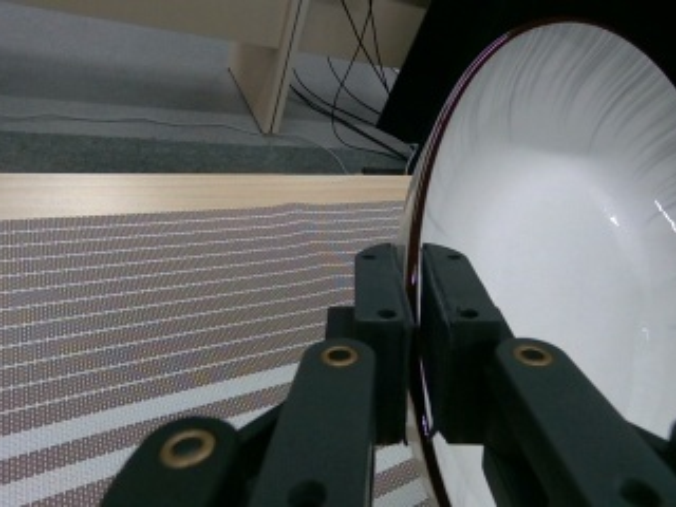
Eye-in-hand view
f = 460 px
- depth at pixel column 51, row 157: 52 in
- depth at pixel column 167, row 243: 13 in
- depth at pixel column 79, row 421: 9 in
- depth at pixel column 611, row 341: 7 in
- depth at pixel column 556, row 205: 7 in
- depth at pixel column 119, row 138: 58 in
